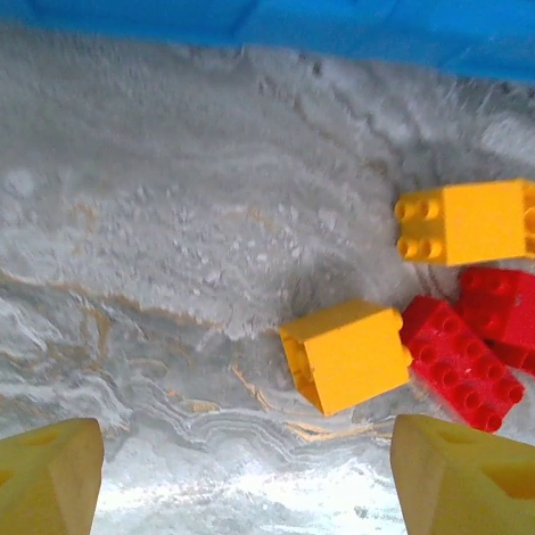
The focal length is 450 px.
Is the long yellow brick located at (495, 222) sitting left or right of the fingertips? right
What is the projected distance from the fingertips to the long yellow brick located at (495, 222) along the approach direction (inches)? roughly 4.1 inches
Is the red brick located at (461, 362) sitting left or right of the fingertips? right
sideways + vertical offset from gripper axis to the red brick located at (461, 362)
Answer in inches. 3.8 inches right, 1.9 inches down
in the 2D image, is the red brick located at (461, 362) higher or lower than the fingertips higher
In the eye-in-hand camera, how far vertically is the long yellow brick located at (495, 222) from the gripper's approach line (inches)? 0.5 inches up
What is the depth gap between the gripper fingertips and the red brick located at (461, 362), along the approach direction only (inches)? roughly 3.6 inches
